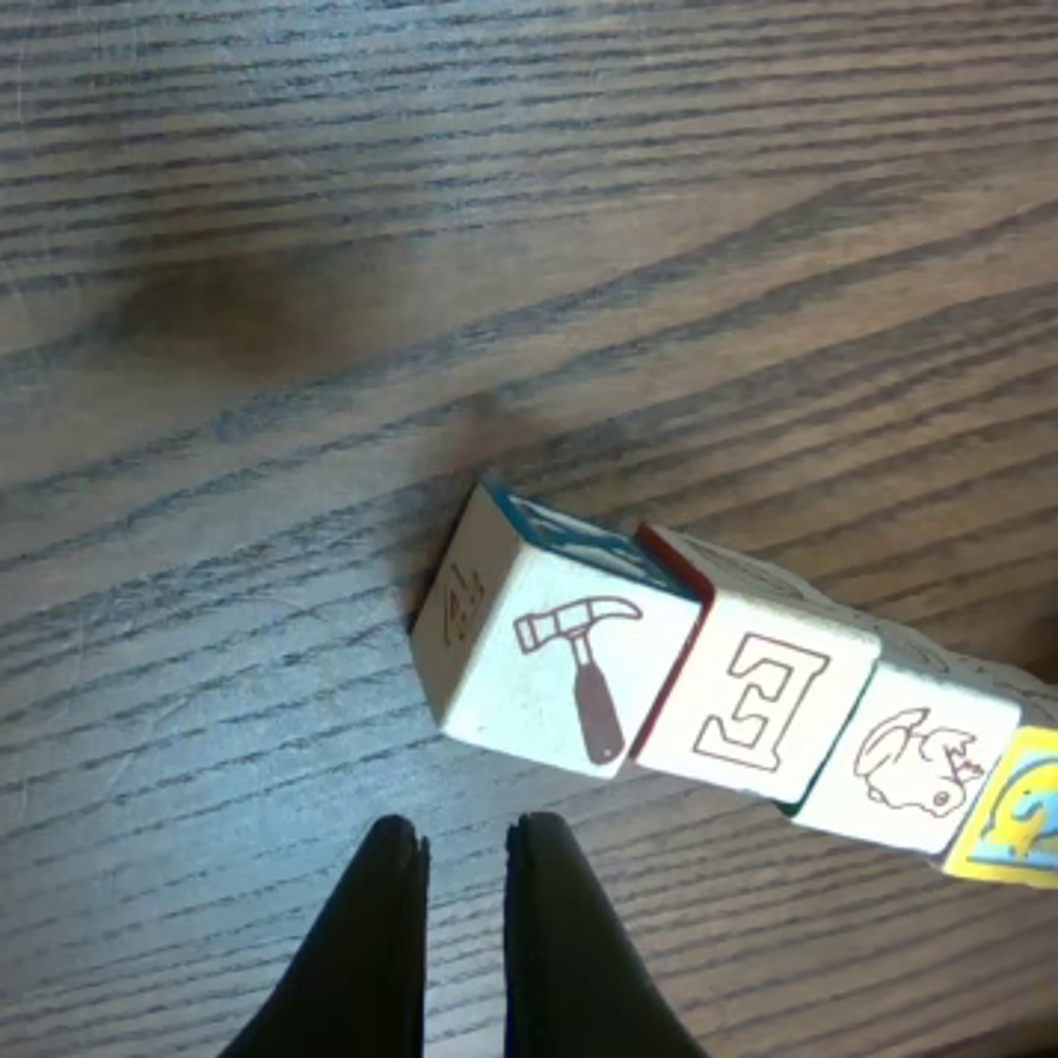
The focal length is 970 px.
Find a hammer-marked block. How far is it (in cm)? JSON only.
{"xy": [555, 617], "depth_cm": 13.0}
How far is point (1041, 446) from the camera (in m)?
0.172
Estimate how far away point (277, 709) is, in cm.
16.1
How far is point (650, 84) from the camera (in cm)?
13.8
